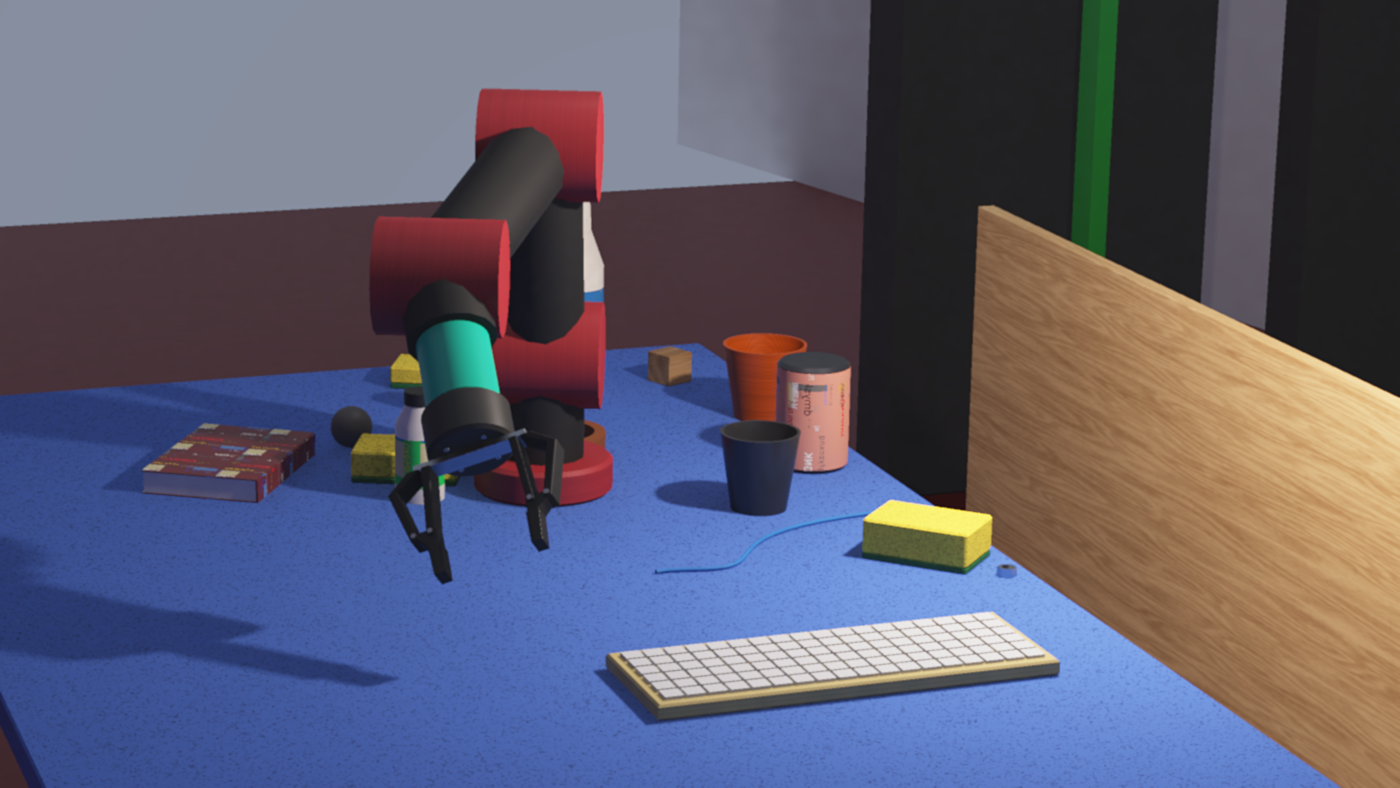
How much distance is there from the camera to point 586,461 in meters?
3.247

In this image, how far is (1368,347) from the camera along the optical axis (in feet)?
15.185

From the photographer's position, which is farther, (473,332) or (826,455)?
(826,455)

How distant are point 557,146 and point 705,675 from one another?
0.593 meters

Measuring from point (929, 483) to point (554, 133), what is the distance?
2.724 metres

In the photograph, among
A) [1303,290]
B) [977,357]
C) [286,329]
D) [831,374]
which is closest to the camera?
[831,374]

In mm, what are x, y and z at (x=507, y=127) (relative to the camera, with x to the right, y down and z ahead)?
(-178, -247, 3076)

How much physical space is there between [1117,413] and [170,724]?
1.350 meters

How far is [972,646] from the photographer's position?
280.8 centimetres

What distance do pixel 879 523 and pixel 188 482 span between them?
681 millimetres

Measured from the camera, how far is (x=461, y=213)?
2.953m

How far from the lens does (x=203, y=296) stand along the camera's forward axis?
700.6cm

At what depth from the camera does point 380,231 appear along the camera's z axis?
9.537 feet

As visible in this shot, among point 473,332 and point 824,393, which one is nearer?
point 473,332

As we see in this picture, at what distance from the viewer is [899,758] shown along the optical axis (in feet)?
8.533

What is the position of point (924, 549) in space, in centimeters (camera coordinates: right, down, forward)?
(20.6, 14.3, 305.2)

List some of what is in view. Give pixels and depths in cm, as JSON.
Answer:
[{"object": "sponge", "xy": [927, 537], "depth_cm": 304.8}]

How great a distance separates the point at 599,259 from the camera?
3594mm
